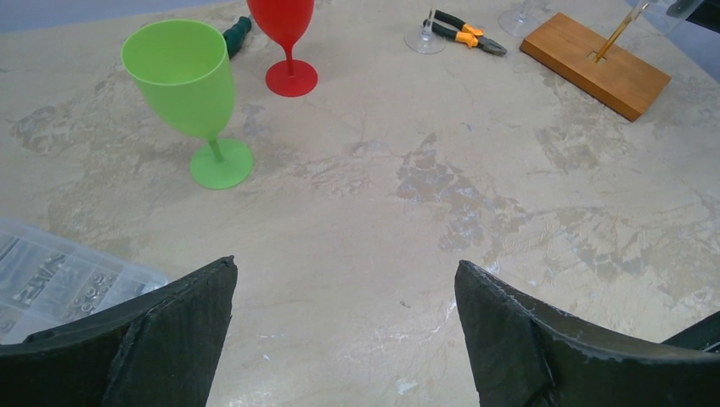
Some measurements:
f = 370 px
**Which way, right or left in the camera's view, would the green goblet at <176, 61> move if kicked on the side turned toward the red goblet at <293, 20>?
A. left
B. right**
A.

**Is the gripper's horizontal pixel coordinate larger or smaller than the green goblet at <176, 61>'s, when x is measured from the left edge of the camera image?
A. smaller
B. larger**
B.

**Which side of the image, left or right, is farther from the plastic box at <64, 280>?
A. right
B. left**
A.

